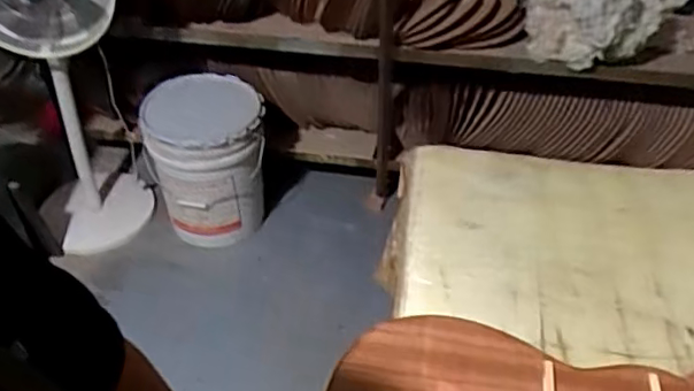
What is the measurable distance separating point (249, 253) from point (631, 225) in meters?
1.274

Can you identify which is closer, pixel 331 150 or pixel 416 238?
pixel 416 238

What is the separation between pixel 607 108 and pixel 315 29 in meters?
0.814

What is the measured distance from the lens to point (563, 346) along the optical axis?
0.645 metres

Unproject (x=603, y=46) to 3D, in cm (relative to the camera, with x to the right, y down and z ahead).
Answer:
(53.7, -31.1, 138.4)

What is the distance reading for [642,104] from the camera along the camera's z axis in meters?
1.620

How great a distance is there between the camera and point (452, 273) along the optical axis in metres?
0.721

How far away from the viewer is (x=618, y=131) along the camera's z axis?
171.4 centimetres

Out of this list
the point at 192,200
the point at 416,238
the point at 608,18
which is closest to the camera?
the point at 416,238

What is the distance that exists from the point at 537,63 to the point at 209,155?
813 mm

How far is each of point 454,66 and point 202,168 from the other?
68.0 cm

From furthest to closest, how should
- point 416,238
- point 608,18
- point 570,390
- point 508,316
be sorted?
point 608,18 > point 416,238 > point 508,316 > point 570,390

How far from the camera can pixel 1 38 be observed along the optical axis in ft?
5.149

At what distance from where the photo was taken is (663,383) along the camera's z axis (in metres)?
0.535

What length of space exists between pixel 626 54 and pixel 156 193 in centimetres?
135.3

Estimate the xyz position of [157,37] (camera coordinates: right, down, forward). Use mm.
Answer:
(-539, -451, 1889)

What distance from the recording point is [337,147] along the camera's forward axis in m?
1.985

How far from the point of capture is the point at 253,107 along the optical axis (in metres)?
1.760

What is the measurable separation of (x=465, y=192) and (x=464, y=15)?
31.36 inches

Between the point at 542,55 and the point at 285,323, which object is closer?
the point at 542,55

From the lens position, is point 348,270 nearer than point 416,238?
No

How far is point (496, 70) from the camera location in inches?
64.23

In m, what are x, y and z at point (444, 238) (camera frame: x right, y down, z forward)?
(0.111, 0.049, 0.759)
